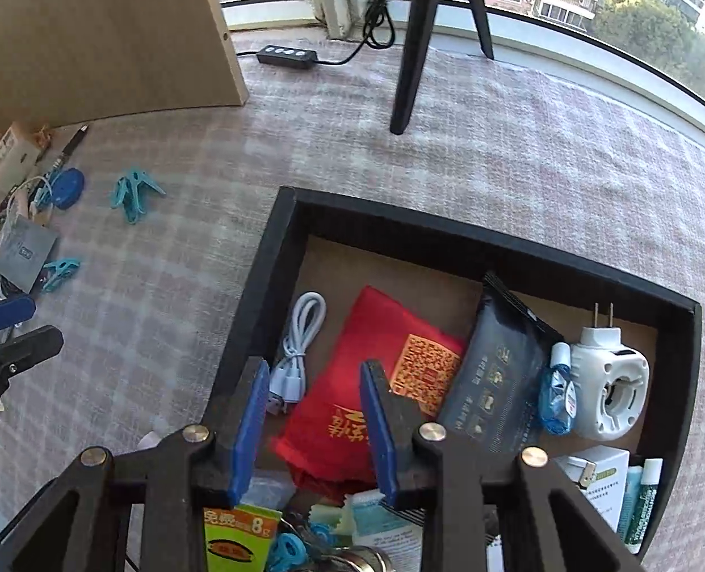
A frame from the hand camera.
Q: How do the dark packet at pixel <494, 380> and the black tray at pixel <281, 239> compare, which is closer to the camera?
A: the dark packet
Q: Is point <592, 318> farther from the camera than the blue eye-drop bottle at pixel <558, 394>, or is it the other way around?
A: point <592, 318>
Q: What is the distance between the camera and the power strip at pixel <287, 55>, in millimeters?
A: 283 mm
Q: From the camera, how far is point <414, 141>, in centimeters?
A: 25.8 cm
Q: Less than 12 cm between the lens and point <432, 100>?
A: no
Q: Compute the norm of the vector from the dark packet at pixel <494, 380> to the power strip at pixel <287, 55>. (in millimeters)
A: 324 mm
